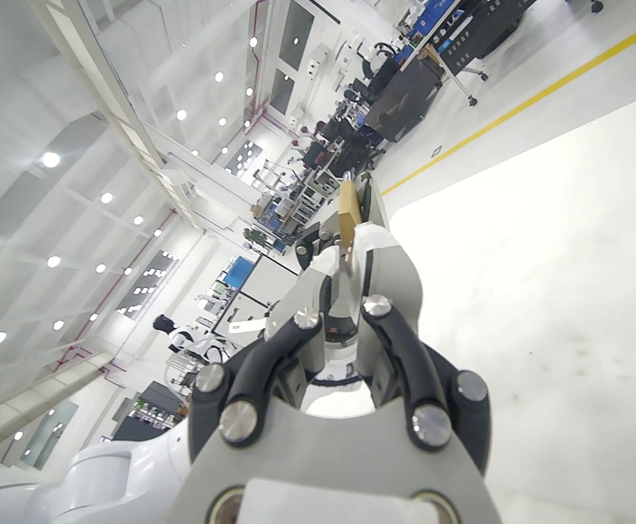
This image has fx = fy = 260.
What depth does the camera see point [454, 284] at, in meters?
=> About 0.406m.
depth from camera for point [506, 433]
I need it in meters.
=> Roughly 0.245m.
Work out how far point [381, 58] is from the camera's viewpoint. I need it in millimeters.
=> Roughly 3331mm.
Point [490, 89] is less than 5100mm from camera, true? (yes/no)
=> Yes.
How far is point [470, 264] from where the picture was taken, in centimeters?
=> Looks like 39.7cm.
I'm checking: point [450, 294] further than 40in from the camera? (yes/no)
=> No.
